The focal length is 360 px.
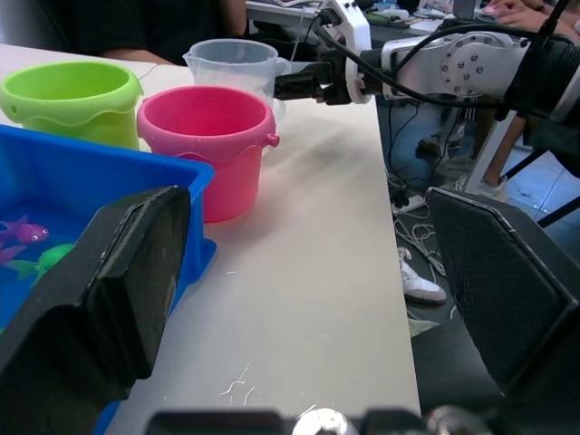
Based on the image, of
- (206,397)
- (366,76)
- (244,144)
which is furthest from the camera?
(366,76)

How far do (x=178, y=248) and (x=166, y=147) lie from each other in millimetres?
192

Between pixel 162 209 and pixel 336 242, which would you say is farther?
pixel 336 242

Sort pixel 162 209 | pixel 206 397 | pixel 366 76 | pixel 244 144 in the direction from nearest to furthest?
1. pixel 162 209
2. pixel 206 397
3. pixel 244 144
4. pixel 366 76

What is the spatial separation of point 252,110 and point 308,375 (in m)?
0.22

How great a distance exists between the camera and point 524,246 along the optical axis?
6.3 centimetres

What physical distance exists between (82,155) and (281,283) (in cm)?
17.7

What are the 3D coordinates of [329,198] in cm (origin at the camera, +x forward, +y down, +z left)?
(36.4, -1.8, -4.1)

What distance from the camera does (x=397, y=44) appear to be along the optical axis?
341 mm

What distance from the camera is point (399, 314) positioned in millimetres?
260

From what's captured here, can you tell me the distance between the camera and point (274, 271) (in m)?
0.28

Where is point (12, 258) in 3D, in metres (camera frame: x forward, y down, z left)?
(0.251, 0.030, 0.199)

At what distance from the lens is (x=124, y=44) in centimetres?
80.0

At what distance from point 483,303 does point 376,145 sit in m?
0.39

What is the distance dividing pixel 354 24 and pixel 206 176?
0.806 ft

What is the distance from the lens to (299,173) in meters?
0.39

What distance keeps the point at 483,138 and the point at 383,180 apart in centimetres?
112.5

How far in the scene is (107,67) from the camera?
0.36 m

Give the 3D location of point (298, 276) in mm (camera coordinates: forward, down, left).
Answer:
(281, 48, -7)

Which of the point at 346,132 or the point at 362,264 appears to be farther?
the point at 346,132

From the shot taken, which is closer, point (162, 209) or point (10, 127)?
point (162, 209)

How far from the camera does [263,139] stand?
0.903 ft

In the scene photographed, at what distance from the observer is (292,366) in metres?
0.22
